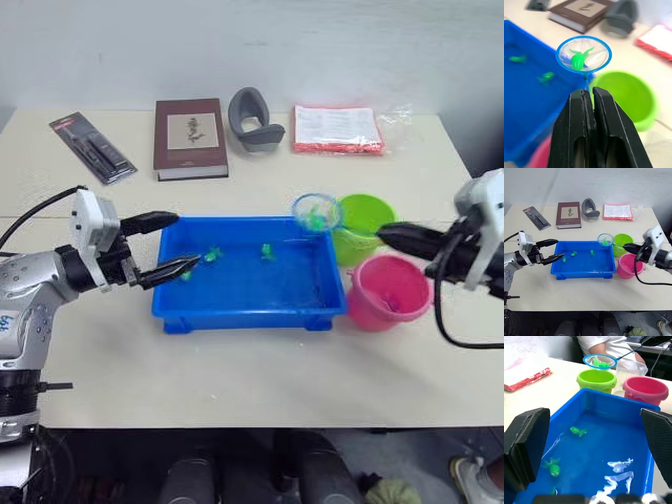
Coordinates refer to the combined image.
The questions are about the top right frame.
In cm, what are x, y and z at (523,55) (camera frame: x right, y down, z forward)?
(-17.4, -7.7, 36.0)

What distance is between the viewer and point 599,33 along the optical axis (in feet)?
1.604

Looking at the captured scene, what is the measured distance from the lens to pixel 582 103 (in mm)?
71

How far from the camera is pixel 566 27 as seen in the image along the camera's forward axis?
0.493 metres

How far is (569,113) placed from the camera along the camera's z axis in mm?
64

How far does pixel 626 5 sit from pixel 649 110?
17.37 inches

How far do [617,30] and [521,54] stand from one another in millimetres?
331

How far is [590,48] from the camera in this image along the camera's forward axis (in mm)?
193

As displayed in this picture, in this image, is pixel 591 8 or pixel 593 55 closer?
pixel 593 55

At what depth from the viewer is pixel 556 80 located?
0.320 m

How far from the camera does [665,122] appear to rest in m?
0.301

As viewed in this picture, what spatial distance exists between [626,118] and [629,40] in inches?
18.52

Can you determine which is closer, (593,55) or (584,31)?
(593,55)

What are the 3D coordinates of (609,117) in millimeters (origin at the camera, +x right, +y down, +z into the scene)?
(10, 15, 64)

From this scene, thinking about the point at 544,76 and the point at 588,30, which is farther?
the point at 588,30

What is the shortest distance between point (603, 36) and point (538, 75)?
0.277 metres

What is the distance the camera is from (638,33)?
513mm
